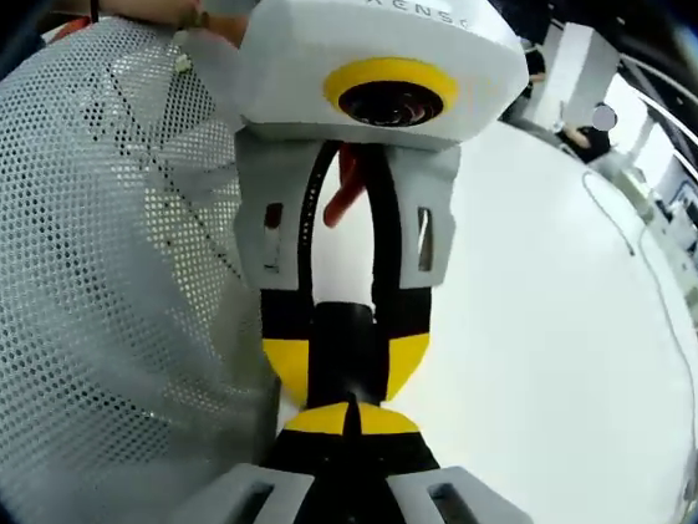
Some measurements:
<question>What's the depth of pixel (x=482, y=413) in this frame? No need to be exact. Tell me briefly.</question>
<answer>Maybe 132 mm.</answer>
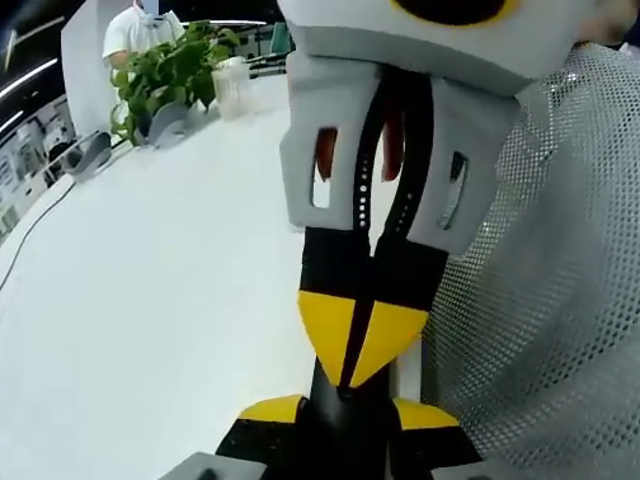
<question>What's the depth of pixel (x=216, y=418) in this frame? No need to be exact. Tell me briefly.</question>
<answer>Maybe 112 mm.</answer>
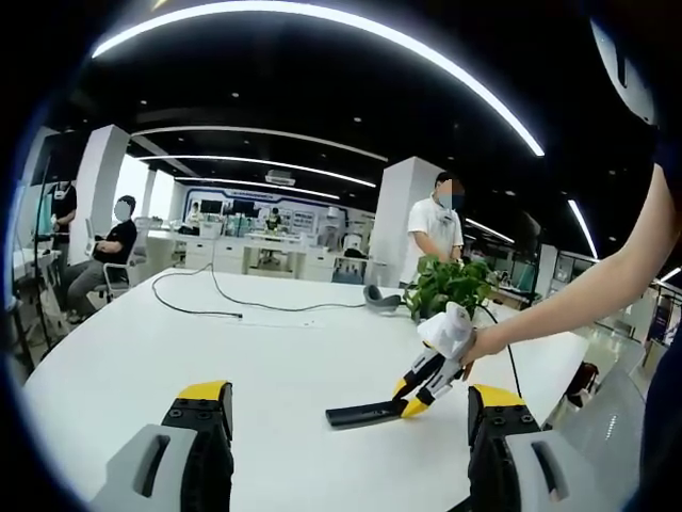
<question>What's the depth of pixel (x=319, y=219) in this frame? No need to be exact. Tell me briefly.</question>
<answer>Maybe 5126 mm.</answer>
